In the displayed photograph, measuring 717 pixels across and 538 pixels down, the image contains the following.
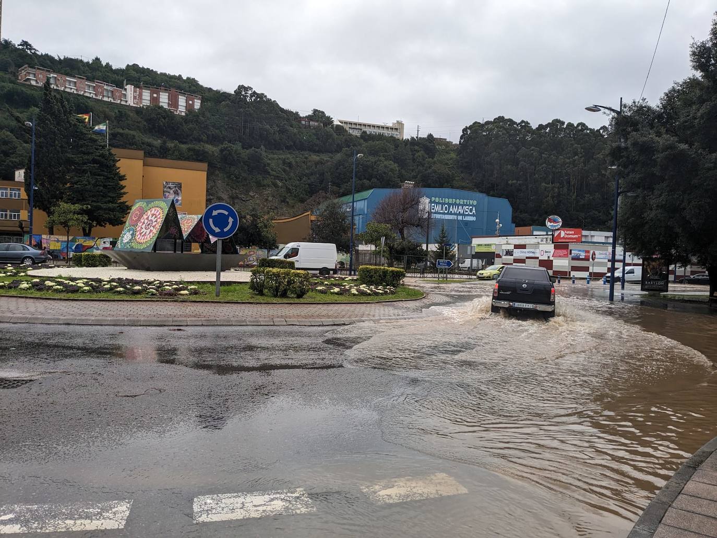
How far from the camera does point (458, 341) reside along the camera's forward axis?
10141mm

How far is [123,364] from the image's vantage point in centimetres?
691

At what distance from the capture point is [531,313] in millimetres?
14766

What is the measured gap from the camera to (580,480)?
3889mm

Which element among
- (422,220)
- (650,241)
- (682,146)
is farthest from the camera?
(422,220)

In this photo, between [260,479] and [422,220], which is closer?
[260,479]

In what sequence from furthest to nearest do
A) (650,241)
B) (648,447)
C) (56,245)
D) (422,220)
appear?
(422,220), (56,245), (650,241), (648,447)

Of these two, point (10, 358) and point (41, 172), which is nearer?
point (10, 358)

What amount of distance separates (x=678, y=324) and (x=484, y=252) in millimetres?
49967

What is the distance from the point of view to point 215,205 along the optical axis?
1366 centimetres

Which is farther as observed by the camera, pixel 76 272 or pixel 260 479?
pixel 76 272

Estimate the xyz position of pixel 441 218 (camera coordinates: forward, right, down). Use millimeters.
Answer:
(73250, 12038, -7321)

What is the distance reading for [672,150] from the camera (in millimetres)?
18672

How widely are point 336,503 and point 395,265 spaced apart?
43943 mm

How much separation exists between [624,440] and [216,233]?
1150cm

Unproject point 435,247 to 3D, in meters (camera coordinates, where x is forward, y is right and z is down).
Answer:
(59.53, 9.11, -2.58)

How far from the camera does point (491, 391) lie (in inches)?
251

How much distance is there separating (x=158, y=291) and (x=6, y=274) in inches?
345

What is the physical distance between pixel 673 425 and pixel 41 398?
260 inches

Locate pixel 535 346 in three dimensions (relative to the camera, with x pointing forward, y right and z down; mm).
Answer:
(10023, 3506, 1529)

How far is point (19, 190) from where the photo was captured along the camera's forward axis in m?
61.3

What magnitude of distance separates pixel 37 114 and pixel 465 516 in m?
65.8

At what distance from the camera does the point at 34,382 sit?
5781 mm
